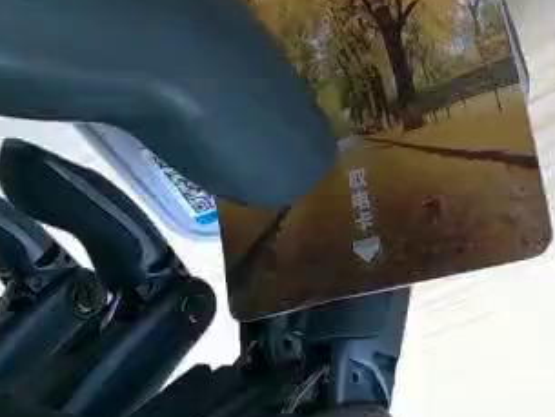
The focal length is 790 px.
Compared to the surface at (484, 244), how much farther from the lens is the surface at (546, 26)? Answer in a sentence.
The surface at (546, 26) is 2.4 inches farther back.
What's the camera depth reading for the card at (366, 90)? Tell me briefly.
Looks like 4.9 inches.
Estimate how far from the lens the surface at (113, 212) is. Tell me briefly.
Roughly 6.0 inches from the viewpoint.
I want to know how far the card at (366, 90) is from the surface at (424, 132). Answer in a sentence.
It's about 0.4 inches.
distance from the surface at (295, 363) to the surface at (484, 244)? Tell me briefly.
Around 1.5 inches, point to point.
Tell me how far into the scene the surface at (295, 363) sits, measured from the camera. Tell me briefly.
5.3 inches from the camera.
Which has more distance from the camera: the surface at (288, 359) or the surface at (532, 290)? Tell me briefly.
Probably the surface at (532, 290).
